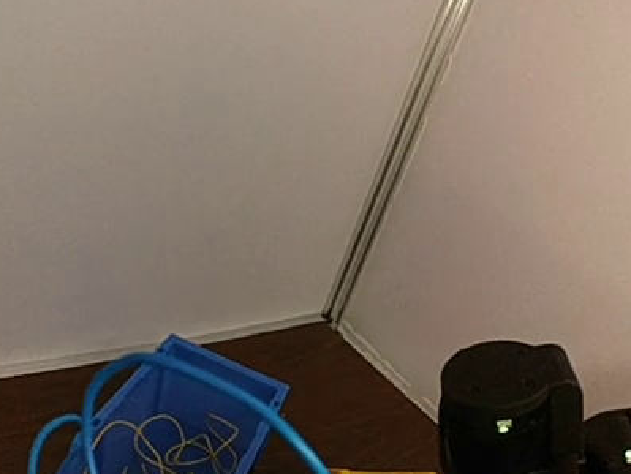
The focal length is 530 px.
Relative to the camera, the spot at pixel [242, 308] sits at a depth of 33.6 inches.
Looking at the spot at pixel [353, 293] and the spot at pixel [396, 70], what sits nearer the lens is the spot at pixel [396, 70].
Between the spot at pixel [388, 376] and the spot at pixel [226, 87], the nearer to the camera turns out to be the spot at pixel [226, 87].
